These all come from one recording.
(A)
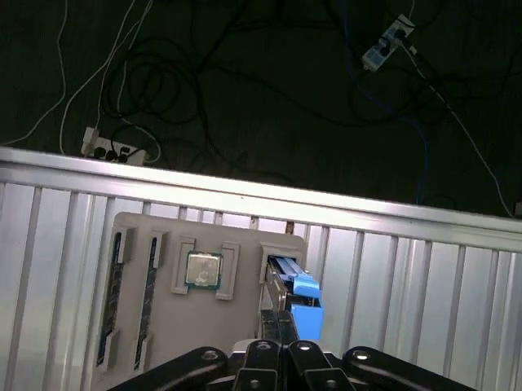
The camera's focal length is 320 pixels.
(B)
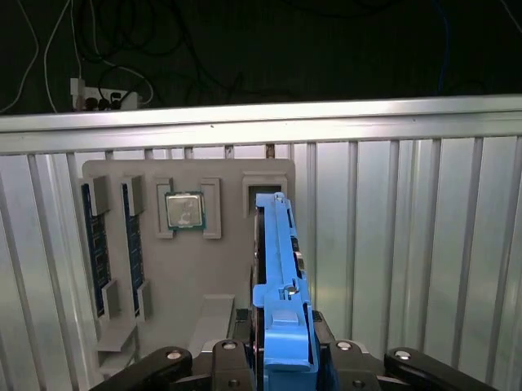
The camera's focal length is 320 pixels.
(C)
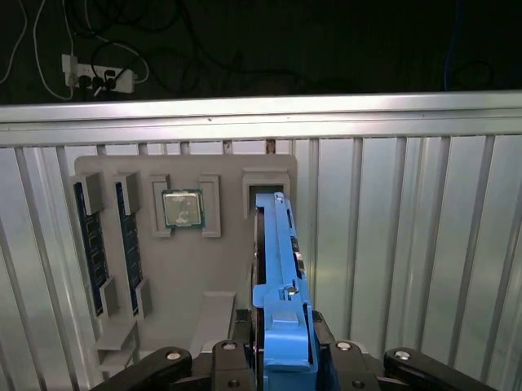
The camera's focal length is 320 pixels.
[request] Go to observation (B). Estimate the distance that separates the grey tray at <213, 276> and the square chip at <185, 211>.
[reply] 7.6cm
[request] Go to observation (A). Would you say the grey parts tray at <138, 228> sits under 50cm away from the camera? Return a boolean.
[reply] True
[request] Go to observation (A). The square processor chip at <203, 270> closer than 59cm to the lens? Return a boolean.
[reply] True
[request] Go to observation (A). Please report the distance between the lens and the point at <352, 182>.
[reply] 120.4cm
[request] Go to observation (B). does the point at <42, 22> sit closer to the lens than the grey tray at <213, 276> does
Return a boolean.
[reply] False
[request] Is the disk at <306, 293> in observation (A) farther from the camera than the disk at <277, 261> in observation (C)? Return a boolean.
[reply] True
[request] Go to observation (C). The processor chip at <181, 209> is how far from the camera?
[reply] 29.5cm
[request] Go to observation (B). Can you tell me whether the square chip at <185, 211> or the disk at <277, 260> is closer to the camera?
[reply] The disk
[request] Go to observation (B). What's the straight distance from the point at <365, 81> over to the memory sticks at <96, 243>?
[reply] 104.0cm
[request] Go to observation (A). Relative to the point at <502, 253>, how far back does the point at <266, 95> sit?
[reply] 82.6cm
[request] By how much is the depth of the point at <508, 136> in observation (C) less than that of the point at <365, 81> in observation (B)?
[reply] 80.5cm
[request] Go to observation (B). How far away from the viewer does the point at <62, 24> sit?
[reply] 108.4cm
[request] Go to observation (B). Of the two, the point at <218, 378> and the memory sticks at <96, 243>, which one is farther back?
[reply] The memory sticks at <96, 243>
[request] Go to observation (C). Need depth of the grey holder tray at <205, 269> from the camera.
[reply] 32.6cm
